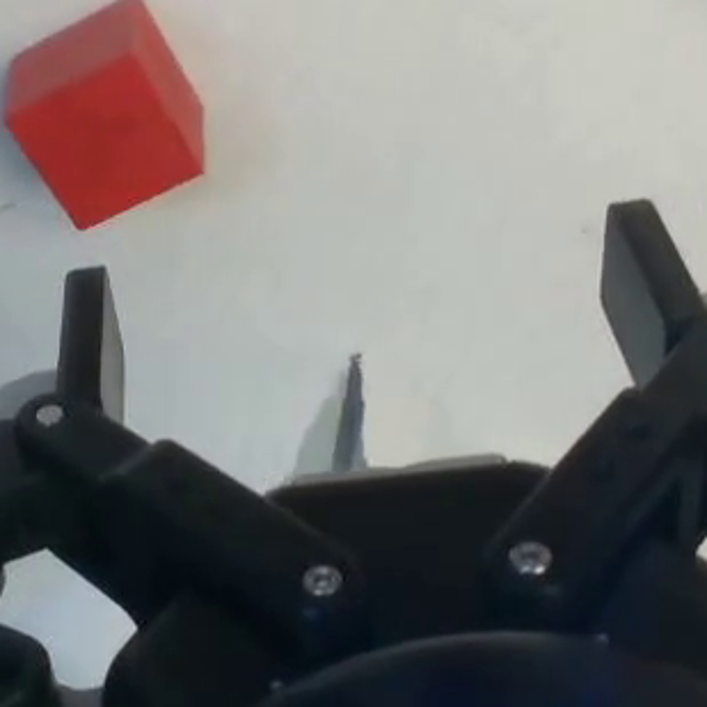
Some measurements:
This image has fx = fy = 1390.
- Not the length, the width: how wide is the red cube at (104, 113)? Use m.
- 0.061 metres
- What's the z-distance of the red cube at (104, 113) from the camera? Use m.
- 0.448 metres
